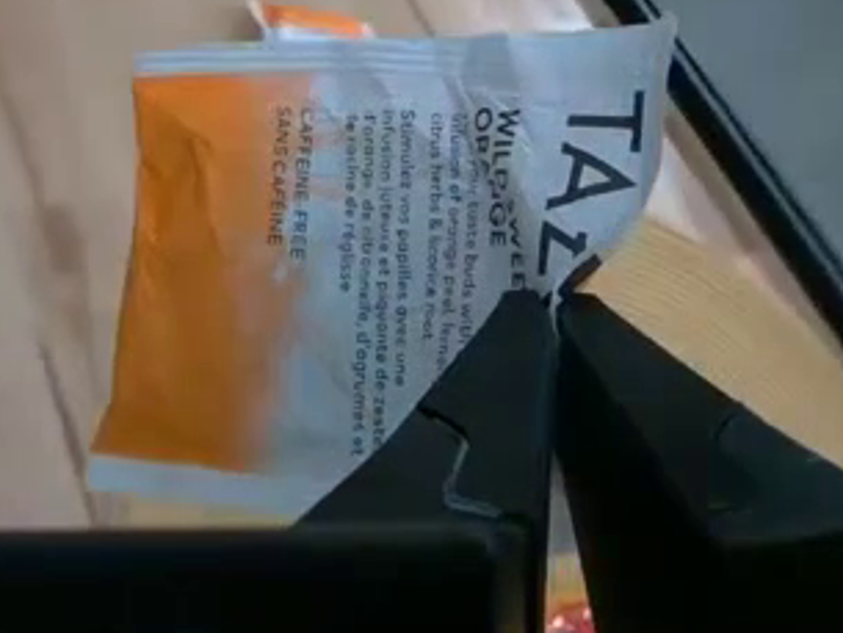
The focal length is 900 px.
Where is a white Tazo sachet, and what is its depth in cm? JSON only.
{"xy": [391, 178], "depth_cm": 12.2}
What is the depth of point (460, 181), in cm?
12.0
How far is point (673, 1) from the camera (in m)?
2.191
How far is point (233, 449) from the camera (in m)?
0.123
